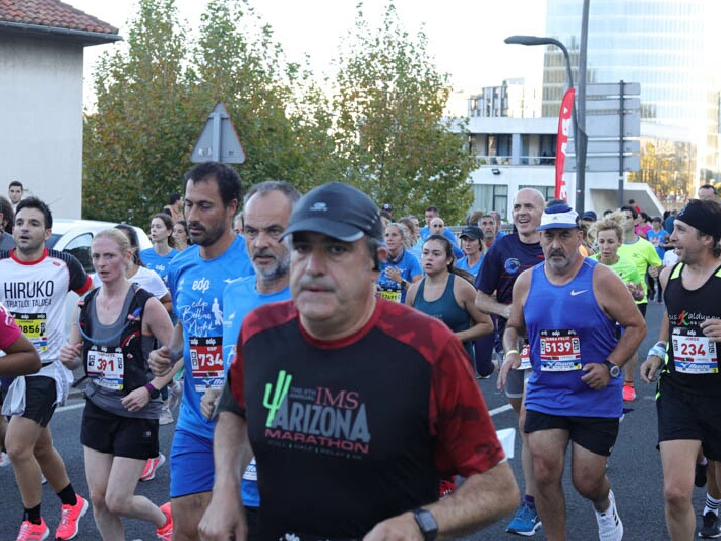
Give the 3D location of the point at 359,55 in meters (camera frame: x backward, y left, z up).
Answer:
(-36.29, 0.03, 6.72)

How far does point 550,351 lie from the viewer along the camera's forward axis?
6365mm

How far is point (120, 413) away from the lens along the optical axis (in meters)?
6.07

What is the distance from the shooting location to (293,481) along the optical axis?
9.11 ft

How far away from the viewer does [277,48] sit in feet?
117

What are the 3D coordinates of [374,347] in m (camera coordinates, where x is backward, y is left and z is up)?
(-2.71, -0.03, -0.18)

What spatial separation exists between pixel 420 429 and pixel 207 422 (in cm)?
204

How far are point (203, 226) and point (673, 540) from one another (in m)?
2.85

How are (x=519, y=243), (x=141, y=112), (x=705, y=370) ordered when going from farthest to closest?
(x=141, y=112) → (x=519, y=243) → (x=705, y=370)

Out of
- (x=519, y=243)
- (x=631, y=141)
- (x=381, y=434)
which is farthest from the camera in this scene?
(x=631, y=141)

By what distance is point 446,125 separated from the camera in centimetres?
3704

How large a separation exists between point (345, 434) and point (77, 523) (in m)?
5.05

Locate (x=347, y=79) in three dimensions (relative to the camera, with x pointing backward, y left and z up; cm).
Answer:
(-3628, 41, 596)

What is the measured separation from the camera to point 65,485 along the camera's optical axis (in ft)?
23.5

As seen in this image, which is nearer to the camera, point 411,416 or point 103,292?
point 411,416

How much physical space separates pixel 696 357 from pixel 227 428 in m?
3.56

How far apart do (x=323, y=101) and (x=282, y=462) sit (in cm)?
3479

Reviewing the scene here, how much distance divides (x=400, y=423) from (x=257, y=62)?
33.2m

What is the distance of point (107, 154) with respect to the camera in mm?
30743

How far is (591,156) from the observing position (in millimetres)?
20972

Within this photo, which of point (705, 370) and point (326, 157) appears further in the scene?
point (326, 157)

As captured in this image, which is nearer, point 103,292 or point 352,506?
point 352,506

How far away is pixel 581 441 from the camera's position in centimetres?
625
